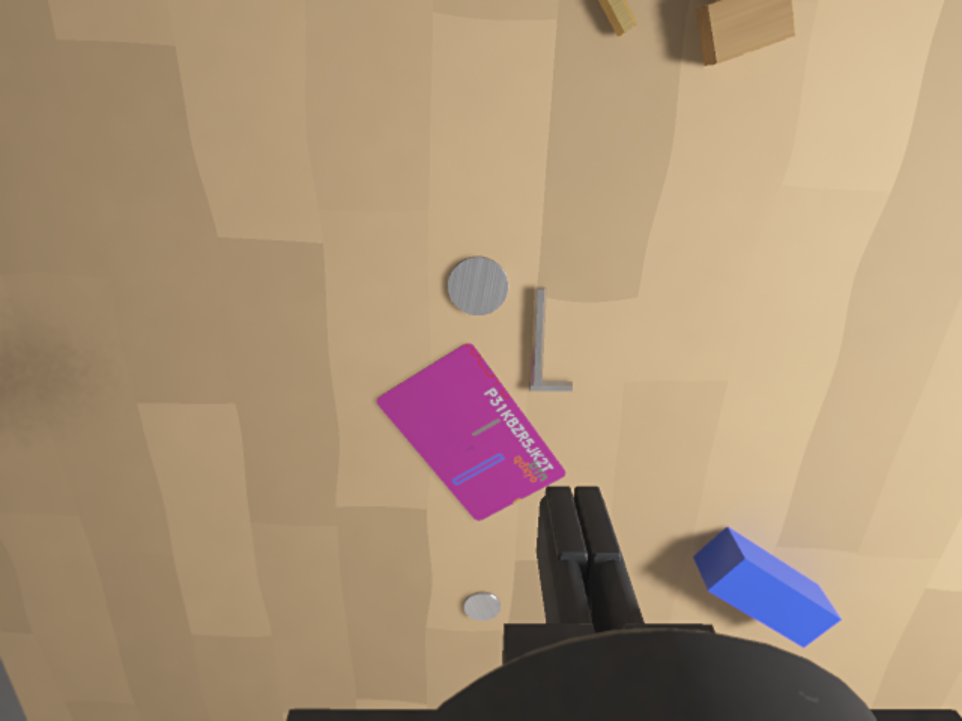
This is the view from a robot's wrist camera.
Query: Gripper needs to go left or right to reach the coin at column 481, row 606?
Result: Left
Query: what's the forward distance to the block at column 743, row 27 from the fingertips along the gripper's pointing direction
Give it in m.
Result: 0.106 m
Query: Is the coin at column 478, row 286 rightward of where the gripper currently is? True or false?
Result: False
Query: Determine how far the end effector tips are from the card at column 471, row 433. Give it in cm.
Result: 13.2 cm
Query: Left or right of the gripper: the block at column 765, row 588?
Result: Right
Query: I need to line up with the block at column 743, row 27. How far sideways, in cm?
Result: Right 6.8 cm
